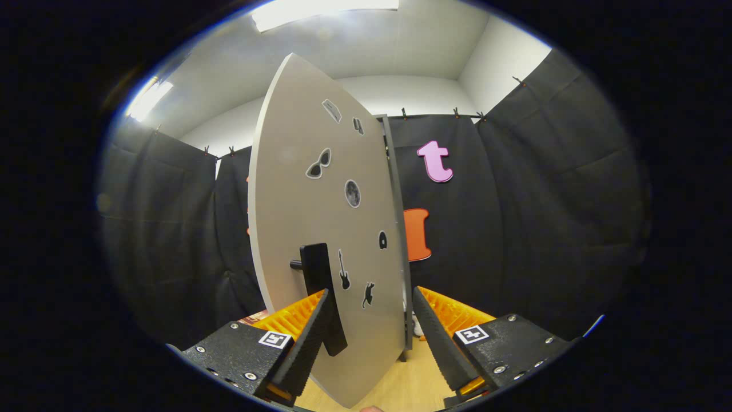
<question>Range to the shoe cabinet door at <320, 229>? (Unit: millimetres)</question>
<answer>214 mm</answer>
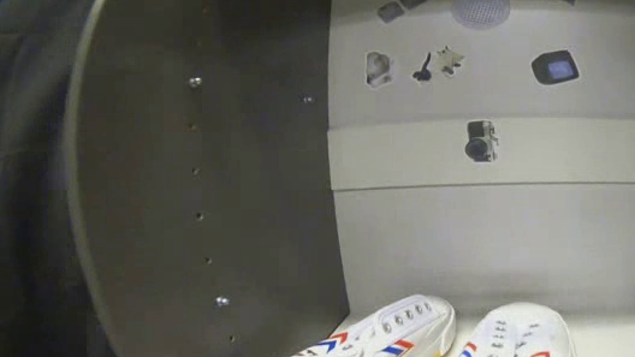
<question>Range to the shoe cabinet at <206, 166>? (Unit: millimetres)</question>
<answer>263 mm</answer>
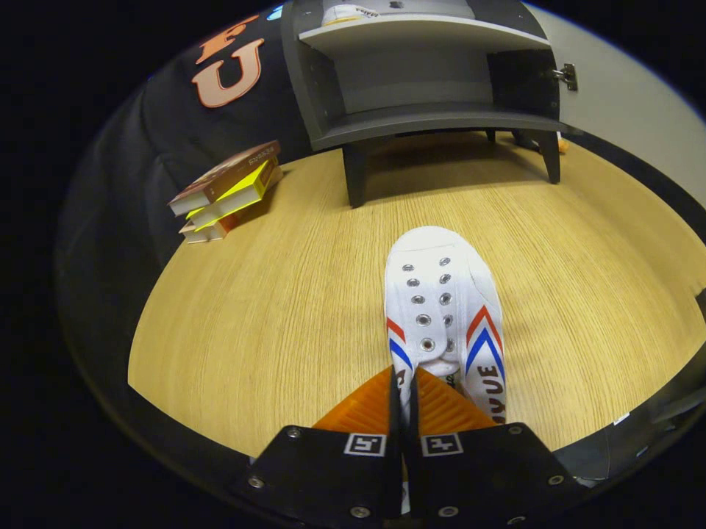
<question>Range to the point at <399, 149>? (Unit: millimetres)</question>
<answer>492 mm</answer>
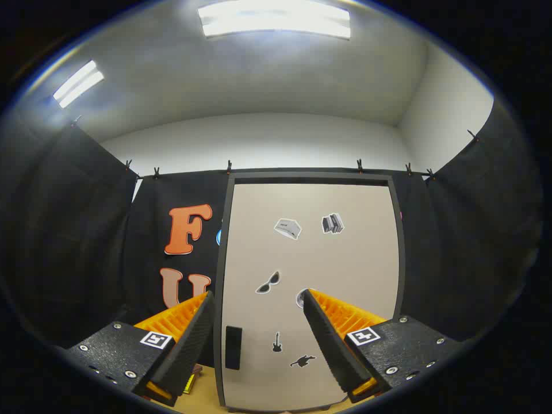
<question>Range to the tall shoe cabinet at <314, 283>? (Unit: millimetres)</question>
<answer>304 mm</answer>
